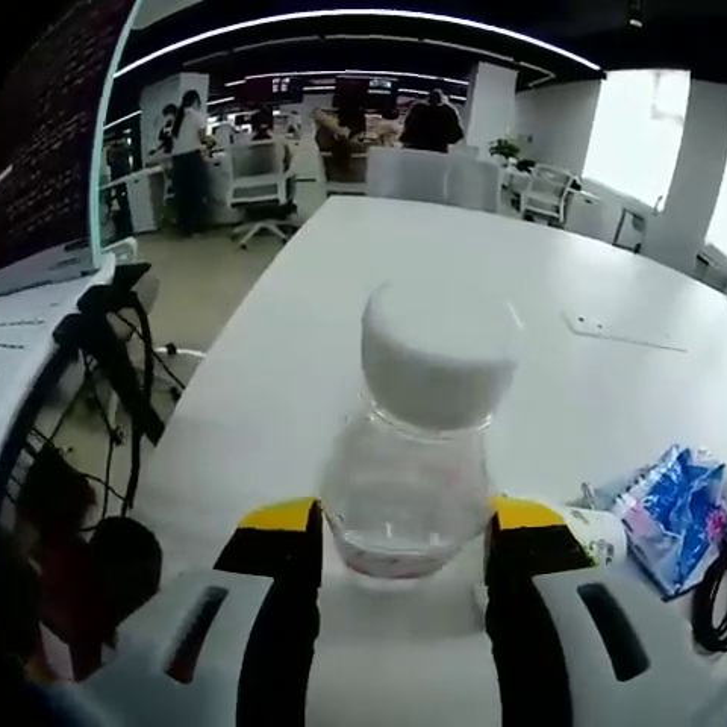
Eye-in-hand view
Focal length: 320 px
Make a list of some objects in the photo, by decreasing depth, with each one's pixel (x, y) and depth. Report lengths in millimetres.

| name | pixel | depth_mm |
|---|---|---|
| green potted plant | [505, 149] | 2830 |
| white office chair | [549, 190] | 2712 |
| computer monitor | [364, 93] | 2204 |
| white office chair | [262, 185] | 2049 |
| white office chair | [471, 184] | 875 |
| white office chair | [391, 173] | 853 |
| white paper cup | [602, 535] | 134 |

